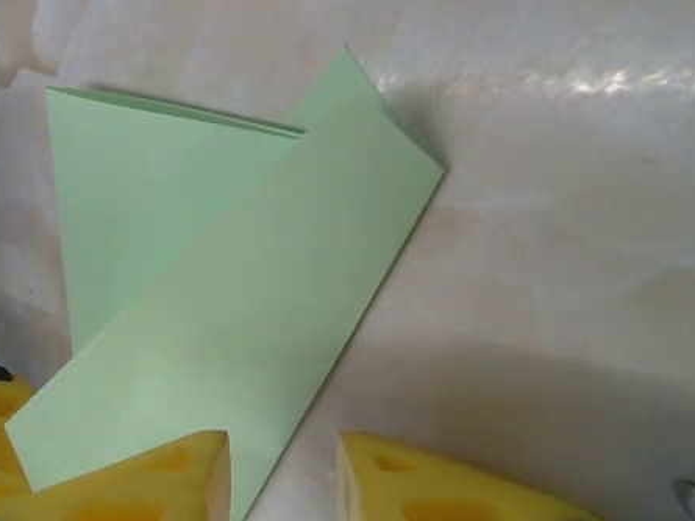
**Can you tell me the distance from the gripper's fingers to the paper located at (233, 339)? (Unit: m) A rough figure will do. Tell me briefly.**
The distance from the fingertips to the paper located at (233, 339) is 0.02 m.

